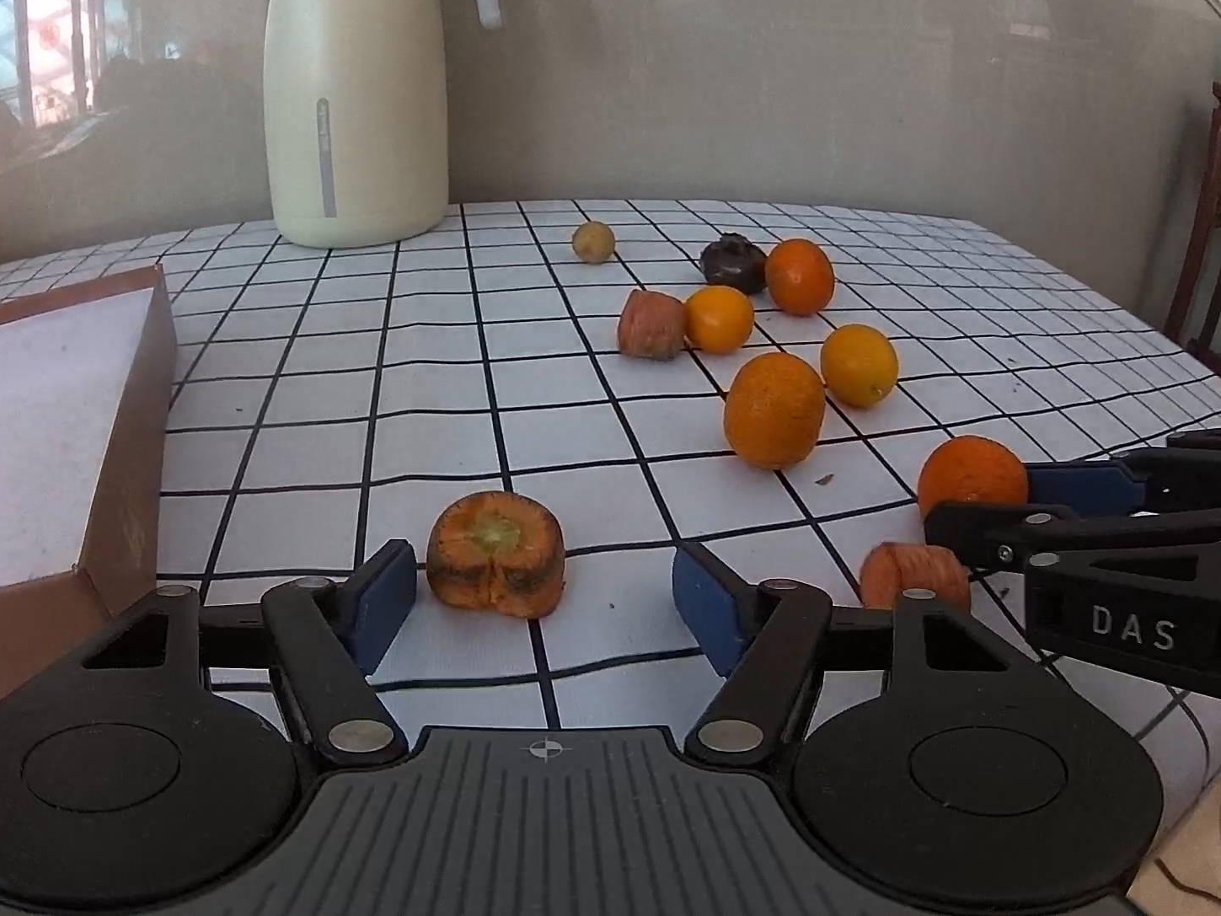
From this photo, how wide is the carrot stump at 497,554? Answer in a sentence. The span of the carrot stump at 497,554 from edge to edge is 3.5 cm.
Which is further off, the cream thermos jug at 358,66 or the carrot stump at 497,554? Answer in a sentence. From the camera's viewpoint, the farther of the cream thermos jug at 358,66 and the carrot stump at 497,554 is the cream thermos jug.
